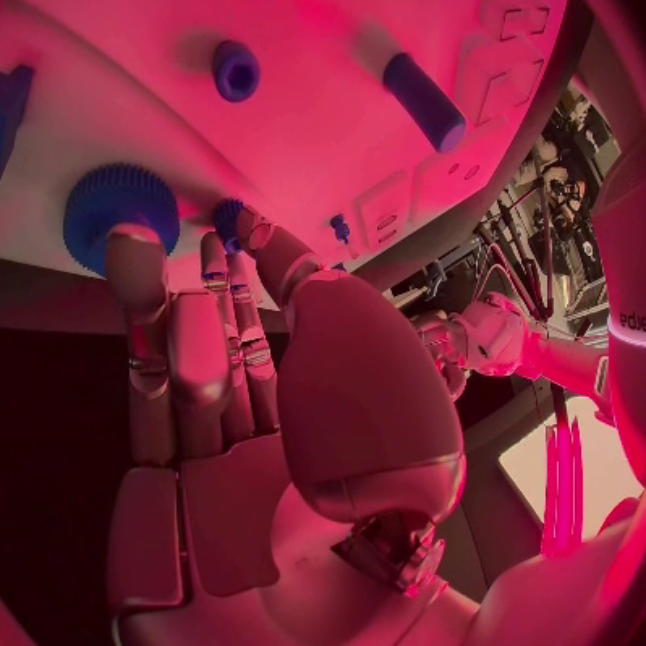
quick check: the blue gear at (x=120, y=208) or pixel (x=408, y=183) closer to cam?
[a] the blue gear at (x=120, y=208) [b] pixel (x=408, y=183)
a
the depth at pixel (x=360, y=175)?
[a] 0.20 m [b] 0.14 m
b
Tell me the distance from the viewpoint to pixel (x=387, y=264).
[a] 0.42 m [b] 2.00 m [c] 0.92 m [d] 0.20 m
a
What's the depth of pixel (x=378, y=97) in this frame?
[a] 0.08 m [b] 0.14 m
a
Is pixel (x=439, y=133) more distant from the camera than 0.1 m?
[a] No [b] Yes
a
Camera-to-pixel (x=238, y=127) range?
[a] 0.04 m [b] 0.07 m [c] 0.02 m [d] 0.01 m
b
